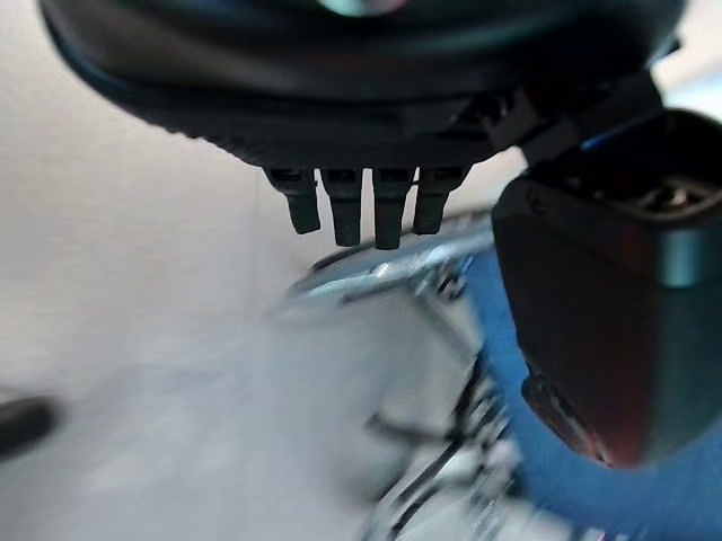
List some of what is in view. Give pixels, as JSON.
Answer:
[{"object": "blue cloth", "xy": [530, 452]}]

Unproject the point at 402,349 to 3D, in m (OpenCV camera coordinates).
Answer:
(0.065, 0.166, 0.858)

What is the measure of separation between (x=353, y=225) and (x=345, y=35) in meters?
0.11

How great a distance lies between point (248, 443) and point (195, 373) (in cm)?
14.7

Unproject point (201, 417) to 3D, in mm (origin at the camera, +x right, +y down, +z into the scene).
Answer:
(-272, 208, 533)

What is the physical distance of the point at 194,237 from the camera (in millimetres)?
575

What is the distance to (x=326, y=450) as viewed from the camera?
2.161 feet

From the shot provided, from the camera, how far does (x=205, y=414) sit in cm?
53.8

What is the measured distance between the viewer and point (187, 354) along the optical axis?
536 millimetres

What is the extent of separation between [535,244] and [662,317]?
2.1cm

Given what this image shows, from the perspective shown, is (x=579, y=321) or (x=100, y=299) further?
(x=100, y=299)

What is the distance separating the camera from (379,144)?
74mm

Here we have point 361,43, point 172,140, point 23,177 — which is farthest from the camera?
point 172,140

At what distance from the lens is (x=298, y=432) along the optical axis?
24.79 inches

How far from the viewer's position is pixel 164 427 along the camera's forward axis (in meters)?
0.50

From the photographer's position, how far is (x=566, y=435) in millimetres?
85

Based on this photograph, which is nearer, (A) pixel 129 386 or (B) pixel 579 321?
(B) pixel 579 321

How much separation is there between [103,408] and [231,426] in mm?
177
